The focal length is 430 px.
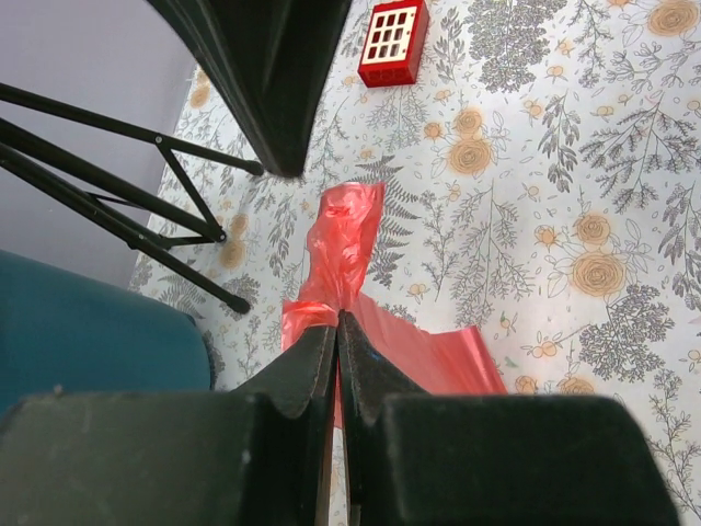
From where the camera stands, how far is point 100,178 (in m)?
0.408

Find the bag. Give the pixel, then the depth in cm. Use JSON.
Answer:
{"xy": [438, 351], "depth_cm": 40.7}

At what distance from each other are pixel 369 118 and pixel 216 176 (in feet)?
0.776

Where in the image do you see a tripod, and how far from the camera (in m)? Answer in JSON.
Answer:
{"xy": [111, 186], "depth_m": 0.420}

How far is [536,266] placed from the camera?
39.6cm

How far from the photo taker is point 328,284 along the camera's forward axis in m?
0.149

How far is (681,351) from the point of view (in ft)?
1.093

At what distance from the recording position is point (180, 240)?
49.5 centimetres

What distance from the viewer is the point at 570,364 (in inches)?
14.31

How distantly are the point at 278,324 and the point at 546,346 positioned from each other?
28.2 cm

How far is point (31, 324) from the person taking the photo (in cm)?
31.5

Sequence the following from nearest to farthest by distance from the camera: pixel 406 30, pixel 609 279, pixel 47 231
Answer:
1. pixel 609 279
2. pixel 406 30
3. pixel 47 231

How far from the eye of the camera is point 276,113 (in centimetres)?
17.3

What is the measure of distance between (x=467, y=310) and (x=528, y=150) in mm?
173

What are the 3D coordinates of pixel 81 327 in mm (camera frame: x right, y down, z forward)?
(-219, 51, 359)

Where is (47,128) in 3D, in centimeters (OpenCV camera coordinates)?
(-37.5, -17.6, 54.1)

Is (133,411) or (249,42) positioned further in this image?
(249,42)

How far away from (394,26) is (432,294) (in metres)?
0.320

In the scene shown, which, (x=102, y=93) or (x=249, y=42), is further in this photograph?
(x=102, y=93)
